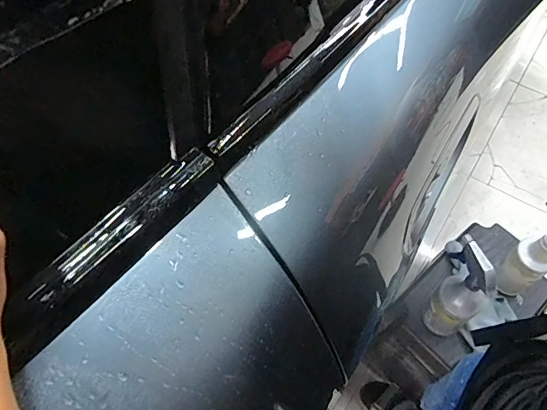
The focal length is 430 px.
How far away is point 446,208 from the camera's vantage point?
159.9 cm

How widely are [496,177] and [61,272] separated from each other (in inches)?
69.49

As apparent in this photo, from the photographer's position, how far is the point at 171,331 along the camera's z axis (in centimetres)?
26.8

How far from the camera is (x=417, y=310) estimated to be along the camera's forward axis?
1007mm

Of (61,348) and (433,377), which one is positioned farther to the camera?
(433,377)

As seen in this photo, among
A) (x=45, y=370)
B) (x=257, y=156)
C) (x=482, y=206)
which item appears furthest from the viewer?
(x=482, y=206)

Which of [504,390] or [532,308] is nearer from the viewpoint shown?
[504,390]

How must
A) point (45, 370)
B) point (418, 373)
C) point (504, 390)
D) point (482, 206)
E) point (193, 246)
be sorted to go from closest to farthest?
point (45, 370) < point (193, 246) < point (504, 390) < point (418, 373) < point (482, 206)

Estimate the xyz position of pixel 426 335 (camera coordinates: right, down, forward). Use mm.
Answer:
(358, 305, 986)

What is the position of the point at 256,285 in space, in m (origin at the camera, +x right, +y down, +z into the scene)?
(-0.011, 0.055, 0.295)

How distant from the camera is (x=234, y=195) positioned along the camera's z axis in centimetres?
30.2

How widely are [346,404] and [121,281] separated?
123.9cm

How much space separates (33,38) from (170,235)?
13.0cm

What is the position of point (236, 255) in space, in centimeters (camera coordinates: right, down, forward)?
(-2.5, 3.4, 29.2)

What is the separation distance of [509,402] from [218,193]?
1.190 feet

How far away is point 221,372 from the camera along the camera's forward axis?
0.276 meters

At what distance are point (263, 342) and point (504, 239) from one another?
1.006 m

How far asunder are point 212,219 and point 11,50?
14.3cm

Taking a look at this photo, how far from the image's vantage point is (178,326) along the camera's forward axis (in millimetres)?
270

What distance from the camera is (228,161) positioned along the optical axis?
0.303 meters

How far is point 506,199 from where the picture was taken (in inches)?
64.50

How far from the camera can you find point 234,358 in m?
0.281

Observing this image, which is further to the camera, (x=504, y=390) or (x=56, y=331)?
(x=504, y=390)
